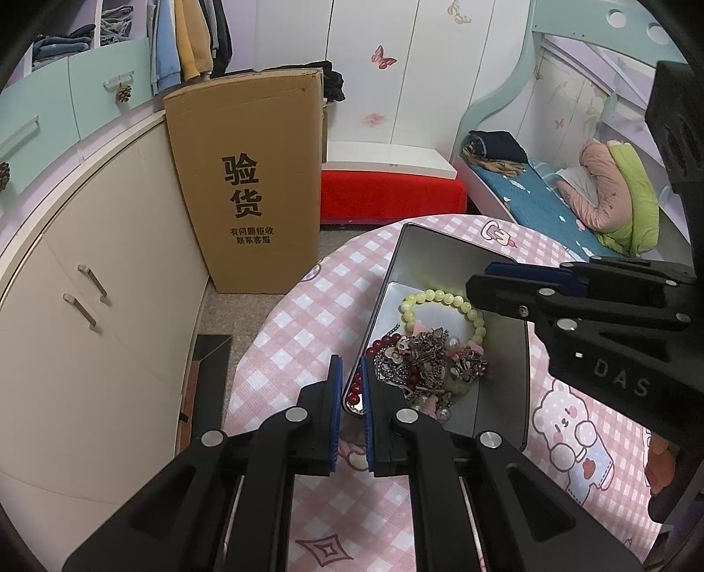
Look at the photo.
Guess how far the bed @ (541, 207) is from the lens. [inches] Tell me briefly. -> 40.3 inches from the camera.
Depth order question: does the silver tin @ (440, 251) come after the tall cardboard box @ (247, 189) going away from the camera? -> No
I'm wondering how far the point at (408, 71) is from the bed @ (541, 207). [inches] Tell me briefly. -> About 37.0 inches, straight-line.
Please tell me the depth of the point at (337, 303) as seen from the camera. [inches] Tell me briefly. -> The camera is 8.9 inches from the point at (337, 303).
For my depth test, please say which of the round pink-checked table @ (308, 308) and the red bench @ (392, 194) is the farther object. Tell me briefly. -> The farther one is the red bench.
Determine whether the point at (408, 71) is positioned at a distance of less than 20 inches from the camera. -> No
Find how much deeper the point at (196, 248) is than the point at (428, 452) in this image. [inches] Tell me briefly. -> My estimate is 32.5 inches.
Would the point at (550, 305) be more than 8 inches from the camera in this shot? -> No
